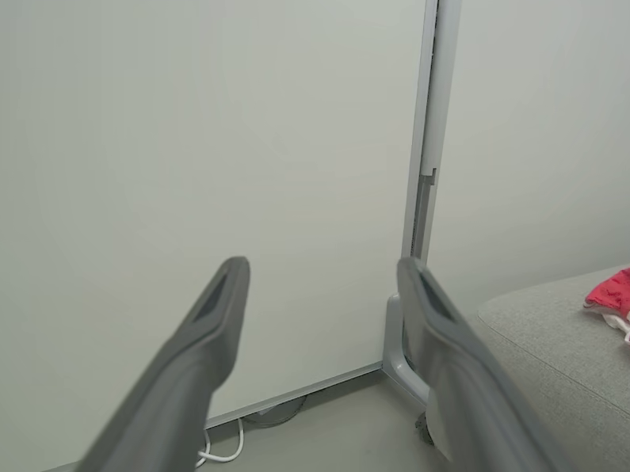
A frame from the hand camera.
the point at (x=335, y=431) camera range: 30.7 inches.
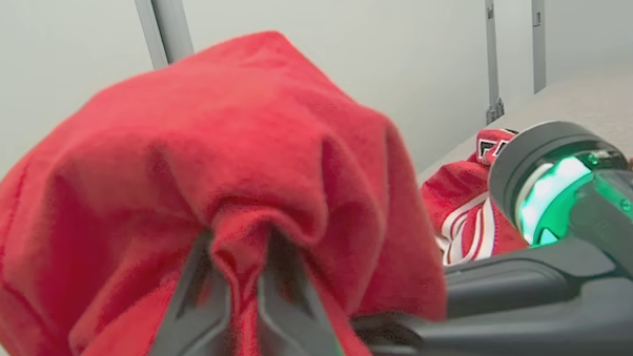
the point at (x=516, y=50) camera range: 56.4 inches.
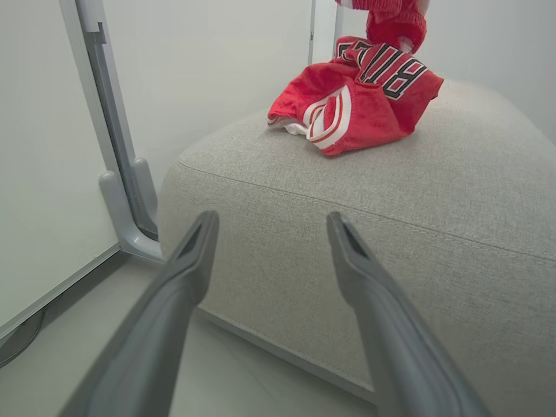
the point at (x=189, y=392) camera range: 17.8 inches.
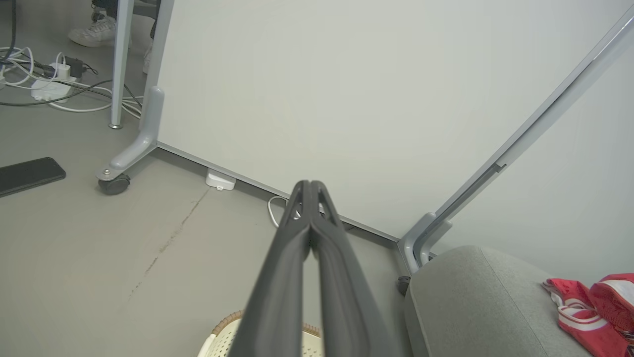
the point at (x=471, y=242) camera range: 36.7 inches.
